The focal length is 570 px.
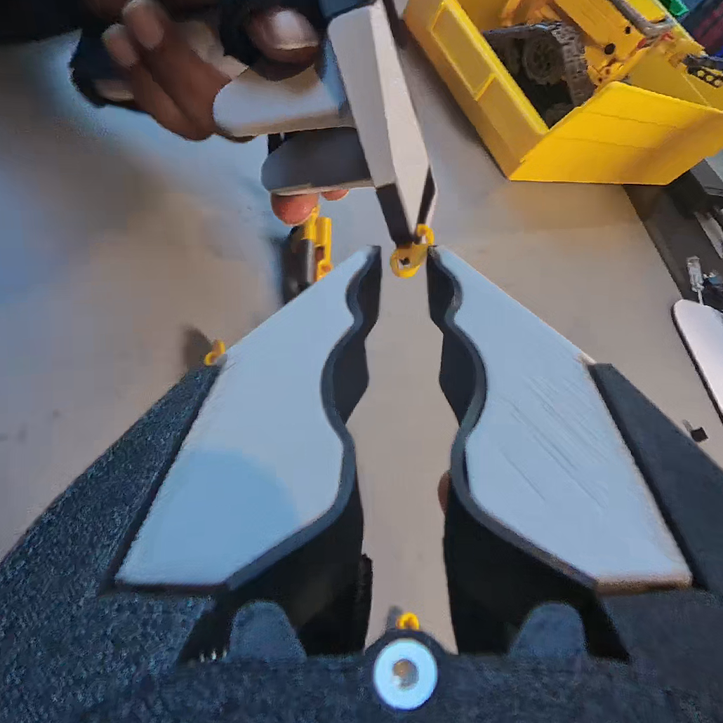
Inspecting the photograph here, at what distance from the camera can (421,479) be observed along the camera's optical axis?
0.802 feet

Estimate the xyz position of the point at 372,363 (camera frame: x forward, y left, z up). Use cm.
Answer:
(26.2, -0.7, 0.1)

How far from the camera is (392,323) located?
28.0 cm

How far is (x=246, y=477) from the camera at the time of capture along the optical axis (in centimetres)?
7.9

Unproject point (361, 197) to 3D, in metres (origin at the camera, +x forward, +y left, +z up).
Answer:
(0.317, -0.003, 0.096)

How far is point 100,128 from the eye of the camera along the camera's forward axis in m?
0.26

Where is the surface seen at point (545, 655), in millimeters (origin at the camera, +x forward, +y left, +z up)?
(57, -19, -28)

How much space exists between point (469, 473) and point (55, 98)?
0.877 ft

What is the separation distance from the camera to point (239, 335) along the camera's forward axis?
0.24 meters

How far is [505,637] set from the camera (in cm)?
21.3

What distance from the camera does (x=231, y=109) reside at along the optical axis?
16.8 centimetres

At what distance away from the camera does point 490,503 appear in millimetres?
73

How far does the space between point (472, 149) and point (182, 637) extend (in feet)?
1.32

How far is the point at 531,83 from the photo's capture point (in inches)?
16.88
